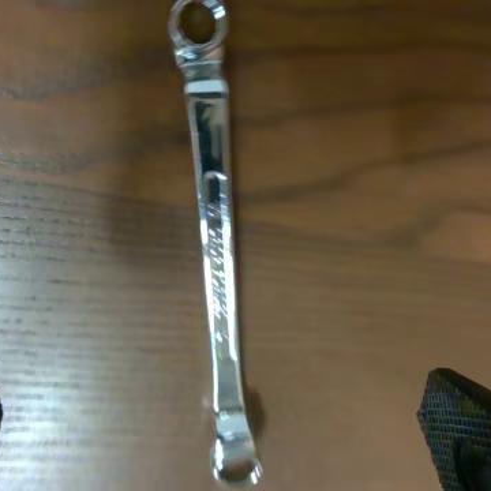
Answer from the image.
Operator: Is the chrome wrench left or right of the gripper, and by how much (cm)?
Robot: 0.2cm left.
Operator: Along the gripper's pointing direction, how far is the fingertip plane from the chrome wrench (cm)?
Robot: 6.6cm.
